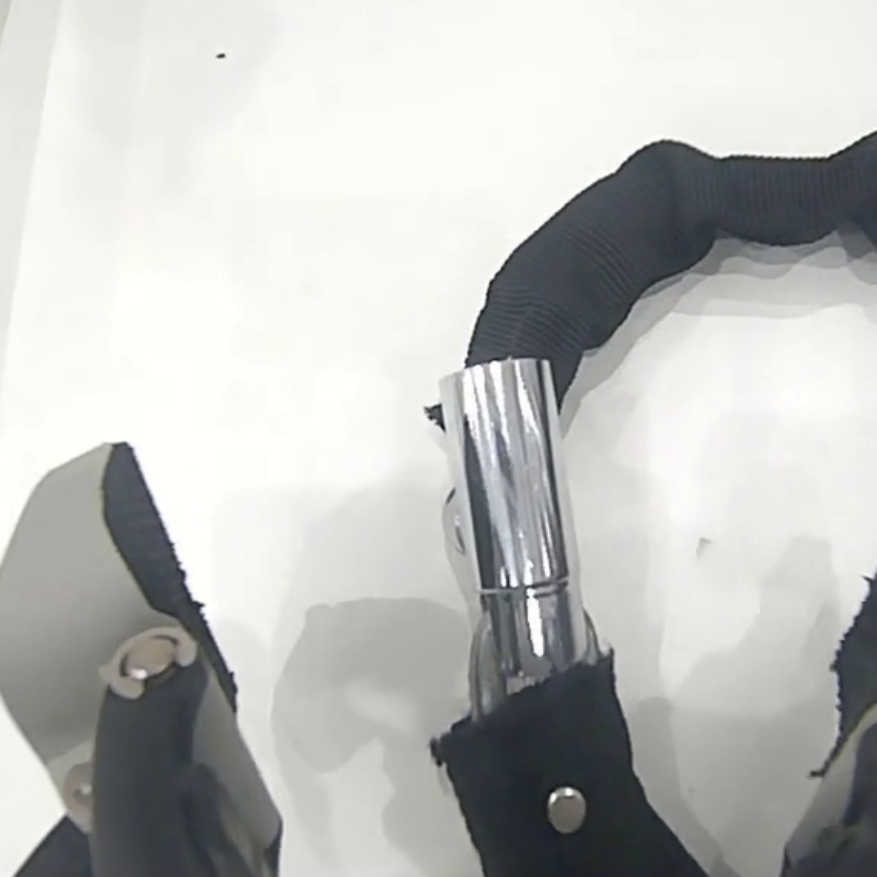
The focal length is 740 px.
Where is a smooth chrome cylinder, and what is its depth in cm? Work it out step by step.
Pixel: (500, 413)
Opposite edges: (498, 360), (534, 681)
Size in pixels = sqrt((534 - 498)^2 + (681 - 360)^2) = 323 px
Real size ≈ 4.9 cm
Depth = focal length * real size / size in pixels = 740 * 4.9 / 323 = 11.2 cm
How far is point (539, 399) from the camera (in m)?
0.116
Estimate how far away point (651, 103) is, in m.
0.175
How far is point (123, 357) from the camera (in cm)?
17.5
